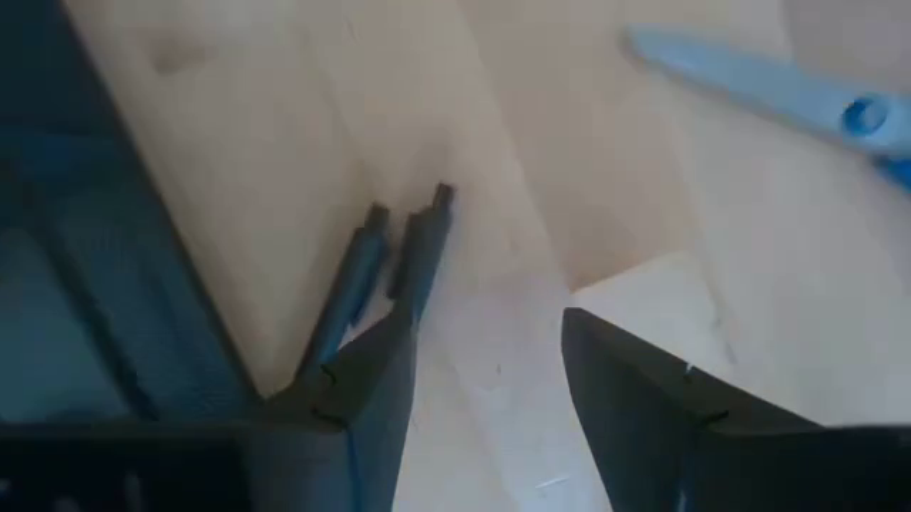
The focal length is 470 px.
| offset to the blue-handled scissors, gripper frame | 115 mm right, 46 mm up and 56 mm forward |
